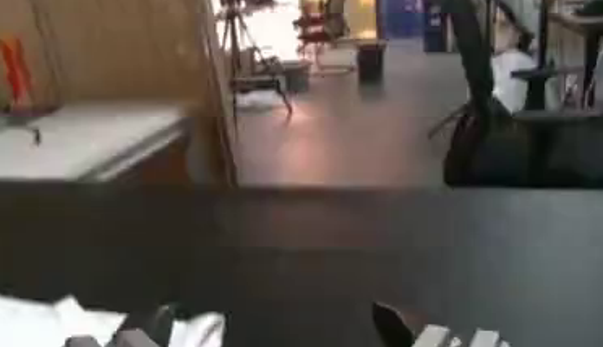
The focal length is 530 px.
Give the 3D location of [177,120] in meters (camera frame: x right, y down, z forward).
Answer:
(-0.291, -0.122, 1.213)

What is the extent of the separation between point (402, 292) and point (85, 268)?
0.314 metres

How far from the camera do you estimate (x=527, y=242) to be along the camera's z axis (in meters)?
0.488

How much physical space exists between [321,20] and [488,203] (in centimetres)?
552.0

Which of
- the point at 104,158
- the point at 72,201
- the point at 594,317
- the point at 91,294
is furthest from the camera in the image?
the point at 104,158

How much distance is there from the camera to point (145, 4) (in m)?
1.439

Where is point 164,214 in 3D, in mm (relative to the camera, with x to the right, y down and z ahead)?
(-170, 51, 638)

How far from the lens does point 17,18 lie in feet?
5.262

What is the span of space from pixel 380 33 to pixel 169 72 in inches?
190.75

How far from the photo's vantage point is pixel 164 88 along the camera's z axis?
1.478 m

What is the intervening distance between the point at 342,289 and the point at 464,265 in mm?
107

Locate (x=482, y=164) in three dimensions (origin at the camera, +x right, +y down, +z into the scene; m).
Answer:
(0.514, -0.025, 1.576)

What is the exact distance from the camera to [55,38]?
1.566 meters

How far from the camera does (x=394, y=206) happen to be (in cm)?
58.7

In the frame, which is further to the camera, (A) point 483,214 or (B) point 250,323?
(A) point 483,214

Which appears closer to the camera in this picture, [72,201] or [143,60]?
[72,201]

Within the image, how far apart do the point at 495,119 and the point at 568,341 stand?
1.294m

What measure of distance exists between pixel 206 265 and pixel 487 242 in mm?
261

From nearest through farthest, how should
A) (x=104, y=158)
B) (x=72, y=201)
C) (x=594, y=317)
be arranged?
(x=594, y=317)
(x=72, y=201)
(x=104, y=158)

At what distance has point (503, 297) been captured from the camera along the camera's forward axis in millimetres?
411

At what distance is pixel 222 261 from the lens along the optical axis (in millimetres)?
508

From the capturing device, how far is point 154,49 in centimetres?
146.5

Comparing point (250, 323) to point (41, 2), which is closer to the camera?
point (250, 323)
